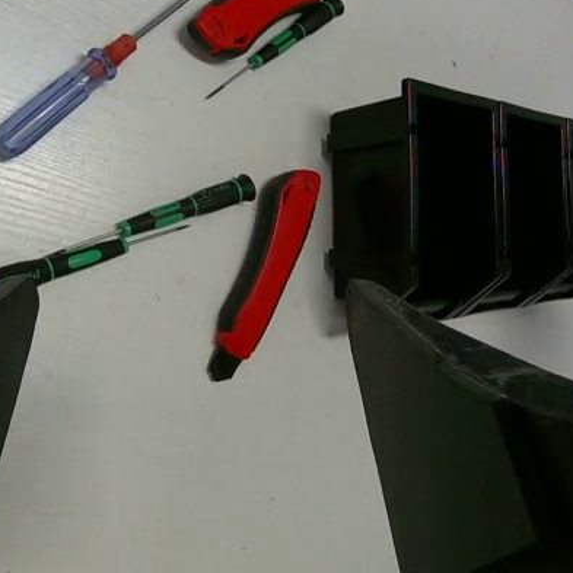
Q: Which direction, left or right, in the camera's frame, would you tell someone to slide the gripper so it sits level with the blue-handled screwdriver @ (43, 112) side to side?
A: left
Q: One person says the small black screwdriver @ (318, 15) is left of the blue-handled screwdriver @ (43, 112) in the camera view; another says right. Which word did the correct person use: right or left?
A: right
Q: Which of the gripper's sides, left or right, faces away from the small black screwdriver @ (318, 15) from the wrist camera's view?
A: left
